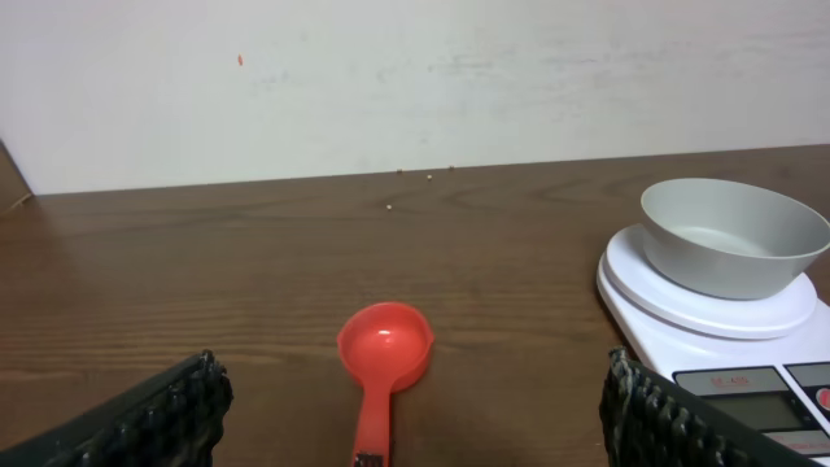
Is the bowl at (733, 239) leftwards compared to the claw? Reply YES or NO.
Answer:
NO.
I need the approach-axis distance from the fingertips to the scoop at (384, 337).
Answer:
Close to 17.4 cm.
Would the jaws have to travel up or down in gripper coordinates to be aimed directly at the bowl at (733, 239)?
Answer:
It's down in the gripper's frame.
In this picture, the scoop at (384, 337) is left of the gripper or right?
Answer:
For the scoop at (384, 337), it's left.
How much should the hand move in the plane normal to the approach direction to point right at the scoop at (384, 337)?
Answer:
It's 2.5 cm left and 13.3 cm down.
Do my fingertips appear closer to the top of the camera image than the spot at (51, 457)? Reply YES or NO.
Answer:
YES.
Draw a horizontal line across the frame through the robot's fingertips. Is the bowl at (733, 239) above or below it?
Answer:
In the frame, the bowl at (733, 239) is above the robot's fingertips.
